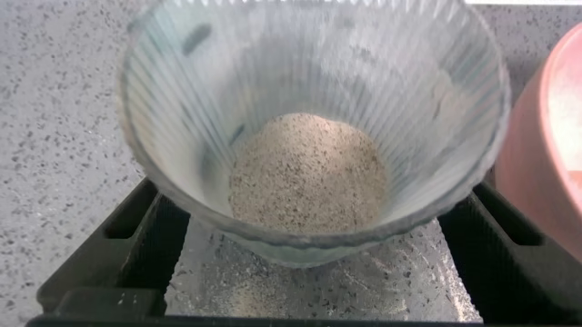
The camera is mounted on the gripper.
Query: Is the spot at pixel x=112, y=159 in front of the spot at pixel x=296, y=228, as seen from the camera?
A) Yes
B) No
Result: B
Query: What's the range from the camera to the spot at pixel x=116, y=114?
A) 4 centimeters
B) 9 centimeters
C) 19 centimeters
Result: C
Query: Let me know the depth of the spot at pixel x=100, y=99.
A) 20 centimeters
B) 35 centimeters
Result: A
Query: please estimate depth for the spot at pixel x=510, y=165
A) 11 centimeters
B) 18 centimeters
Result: A
